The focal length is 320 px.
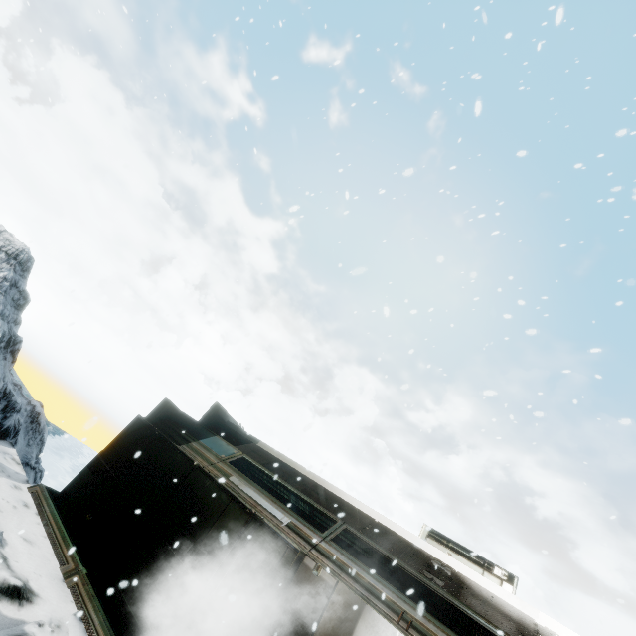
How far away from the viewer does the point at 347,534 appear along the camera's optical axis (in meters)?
10.6

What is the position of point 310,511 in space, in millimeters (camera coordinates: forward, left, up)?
(11633, 273, -7071)

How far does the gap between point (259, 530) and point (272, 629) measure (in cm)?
148

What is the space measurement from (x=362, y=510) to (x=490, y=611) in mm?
3478

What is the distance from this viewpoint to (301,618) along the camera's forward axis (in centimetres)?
532

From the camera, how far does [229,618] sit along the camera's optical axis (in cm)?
548

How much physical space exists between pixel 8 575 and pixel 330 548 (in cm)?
535

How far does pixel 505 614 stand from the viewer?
6.18 metres

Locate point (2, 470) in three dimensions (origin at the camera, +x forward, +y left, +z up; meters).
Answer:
(8.26, 8.19, -3.96)

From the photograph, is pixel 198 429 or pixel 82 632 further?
pixel 198 429

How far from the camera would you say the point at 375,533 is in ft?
25.6

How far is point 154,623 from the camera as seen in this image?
5.80 meters

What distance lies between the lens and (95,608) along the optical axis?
18.8 feet

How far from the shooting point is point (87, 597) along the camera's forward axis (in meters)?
5.89

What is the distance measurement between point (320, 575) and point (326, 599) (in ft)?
1.16

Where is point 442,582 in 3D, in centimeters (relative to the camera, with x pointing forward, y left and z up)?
(668, -262, -556)

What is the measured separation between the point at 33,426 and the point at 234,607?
12085 mm

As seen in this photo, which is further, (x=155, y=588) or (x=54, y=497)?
(x=54, y=497)

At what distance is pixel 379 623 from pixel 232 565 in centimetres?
301

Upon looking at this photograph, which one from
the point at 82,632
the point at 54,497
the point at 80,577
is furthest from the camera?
the point at 54,497

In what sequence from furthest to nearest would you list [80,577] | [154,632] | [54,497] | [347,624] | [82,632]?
[54,497]
[80,577]
[154,632]
[82,632]
[347,624]

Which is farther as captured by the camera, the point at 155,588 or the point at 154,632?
the point at 155,588

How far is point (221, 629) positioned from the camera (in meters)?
5.40
